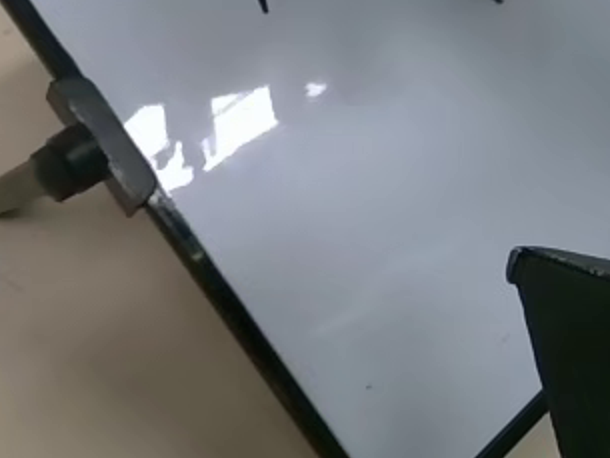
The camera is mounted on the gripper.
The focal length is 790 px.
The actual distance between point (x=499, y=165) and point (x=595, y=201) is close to 1.2 inches.
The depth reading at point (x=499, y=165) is 8.3 inches.
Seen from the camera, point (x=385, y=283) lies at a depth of 7.4 inches.
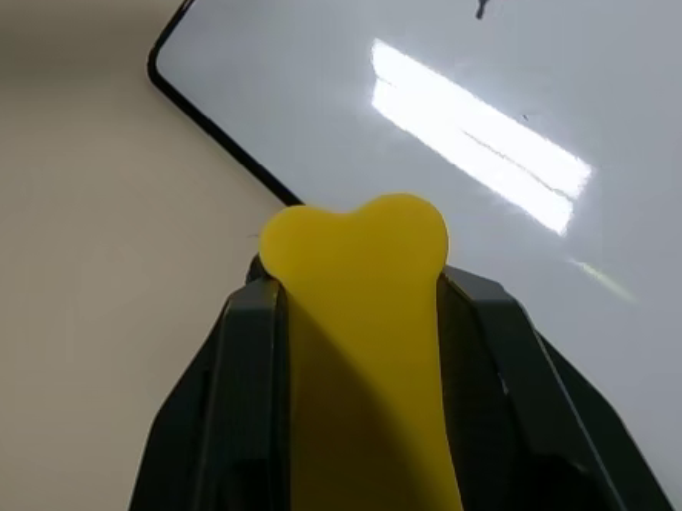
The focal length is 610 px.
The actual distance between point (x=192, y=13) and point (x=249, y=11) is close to 1.1 inches.
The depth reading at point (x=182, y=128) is 9.5 inches.
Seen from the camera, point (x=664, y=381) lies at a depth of 6.6 inches.
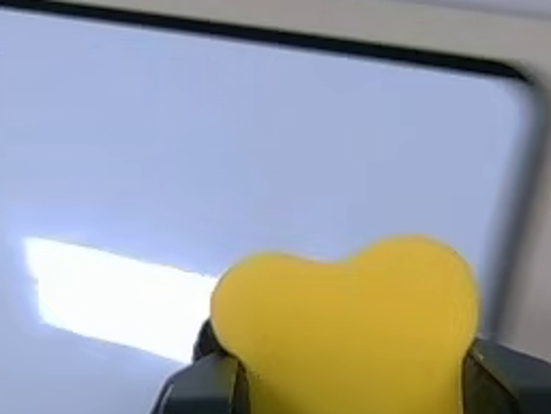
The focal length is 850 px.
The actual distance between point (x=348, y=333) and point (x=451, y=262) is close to 0.6 inches.
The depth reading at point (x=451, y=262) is 4.0 inches.
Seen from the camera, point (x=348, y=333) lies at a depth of 3.8 inches.
